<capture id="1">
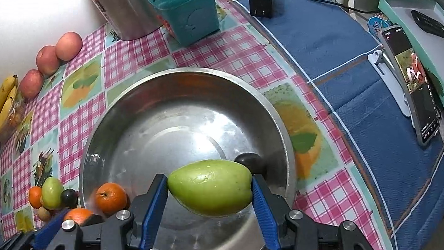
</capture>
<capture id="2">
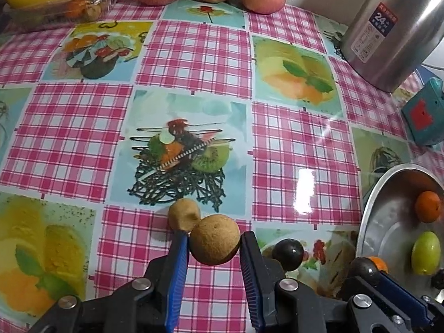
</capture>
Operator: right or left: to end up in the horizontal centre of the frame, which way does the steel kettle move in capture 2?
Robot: Left
